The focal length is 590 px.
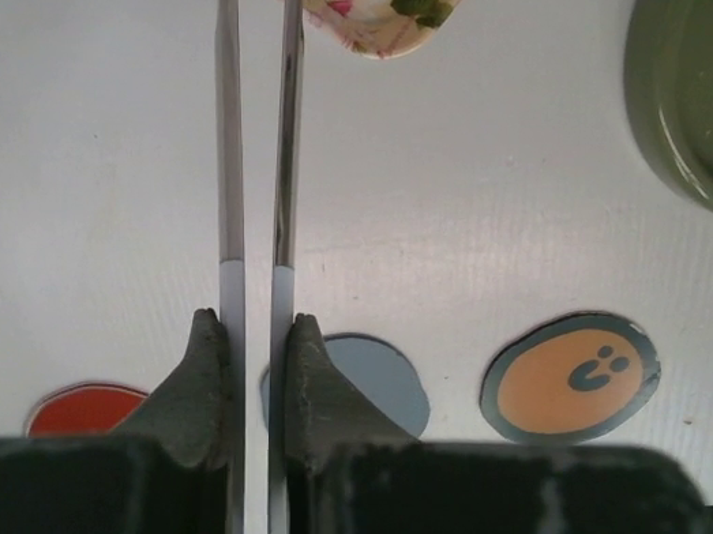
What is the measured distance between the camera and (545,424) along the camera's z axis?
1.091 ft

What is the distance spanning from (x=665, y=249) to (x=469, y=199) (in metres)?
0.100

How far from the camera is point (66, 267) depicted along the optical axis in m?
0.246

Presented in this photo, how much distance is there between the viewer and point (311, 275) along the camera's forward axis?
0.268 m

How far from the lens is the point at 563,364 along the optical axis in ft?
1.034

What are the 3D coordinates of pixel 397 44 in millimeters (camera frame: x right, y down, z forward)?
(14, -81, 215)

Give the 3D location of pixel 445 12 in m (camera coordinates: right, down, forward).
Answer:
(0.031, -0.090, 0.211)

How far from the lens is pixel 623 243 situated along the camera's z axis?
28.9 centimetres

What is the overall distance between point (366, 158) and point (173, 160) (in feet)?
0.263

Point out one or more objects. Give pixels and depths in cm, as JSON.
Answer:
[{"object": "tray", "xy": [379, 25], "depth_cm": 21.9}]

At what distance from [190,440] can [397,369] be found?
23.3cm

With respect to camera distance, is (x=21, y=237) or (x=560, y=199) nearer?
(x=21, y=237)

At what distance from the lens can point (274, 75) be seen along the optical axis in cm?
22.6

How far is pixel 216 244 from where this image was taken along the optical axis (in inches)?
9.97

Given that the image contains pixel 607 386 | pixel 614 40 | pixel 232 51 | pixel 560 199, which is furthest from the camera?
pixel 607 386

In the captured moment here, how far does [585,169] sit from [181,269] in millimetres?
182

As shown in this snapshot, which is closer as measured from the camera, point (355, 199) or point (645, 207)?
point (355, 199)

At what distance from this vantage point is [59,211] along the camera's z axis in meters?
0.235
